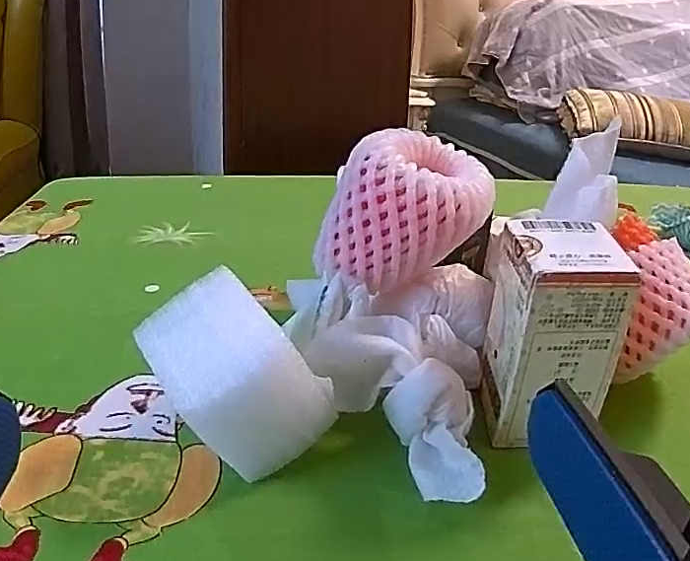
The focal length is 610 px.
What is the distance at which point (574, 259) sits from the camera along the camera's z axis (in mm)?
243

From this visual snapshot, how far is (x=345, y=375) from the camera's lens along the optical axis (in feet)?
0.866

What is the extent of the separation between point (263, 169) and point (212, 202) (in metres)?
0.305

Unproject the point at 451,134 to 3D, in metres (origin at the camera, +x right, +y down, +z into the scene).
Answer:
(0.360, -0.475, 1.956)

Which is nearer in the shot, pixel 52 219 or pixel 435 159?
pixel 435 159

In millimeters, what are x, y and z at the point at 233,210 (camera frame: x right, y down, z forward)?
(-106, -66, 570)

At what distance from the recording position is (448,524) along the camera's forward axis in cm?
24.2

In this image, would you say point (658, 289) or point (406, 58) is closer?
point (658, 289)

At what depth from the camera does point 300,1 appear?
78.9cm

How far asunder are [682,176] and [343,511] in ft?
4.325

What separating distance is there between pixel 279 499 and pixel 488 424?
109mm

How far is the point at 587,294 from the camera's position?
239mm

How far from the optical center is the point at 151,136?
1.619m

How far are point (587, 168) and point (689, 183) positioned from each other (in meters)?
1.139

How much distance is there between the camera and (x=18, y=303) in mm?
386

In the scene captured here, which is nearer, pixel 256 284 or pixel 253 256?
pixel 256 284

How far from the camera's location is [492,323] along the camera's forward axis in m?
0.306

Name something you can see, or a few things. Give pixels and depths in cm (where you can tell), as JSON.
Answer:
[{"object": "pink foam net", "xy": [404, 222]}, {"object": "white foam block", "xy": [237, 385], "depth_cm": 22.7}, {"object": "small carton", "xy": [557, 325], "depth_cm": 24.6}]
